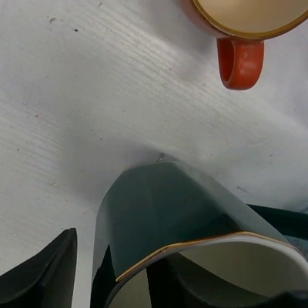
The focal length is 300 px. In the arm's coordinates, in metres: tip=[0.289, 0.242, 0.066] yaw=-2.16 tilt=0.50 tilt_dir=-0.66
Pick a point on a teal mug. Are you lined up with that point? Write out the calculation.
Teal mug: at (167, 223)
Spot straight below the gripper: (108, 225)
Gap right in the picture ≈ 0.020 m
Gap up in the picture ≈ 0.021 m
Picture right, in the arm's axes = (cos(yaw), sin(yaw)) = (cos(-2.16), sin(-2.16)) = (-0.556, -0.831)
Picture up, in the arm's axes = (-sin(yaw), cos(yaw)) = (0.831, -0.556)
Move = gap right · picture right + gap up · picture up = 0.020 · (-0.556, -0.831) + 0.021 · (0.831, -0.556) = (0.006, -0.028) m
New position = tip + move = (0.289, 0.242) + (0.006, -0.028) = (0.295, 0.214) m
Length of the move = √(0.006² + (-0.028)²) = 0.029 m
Lined up (within 0.02 m)? 0.029 ≥ 0.02, so no
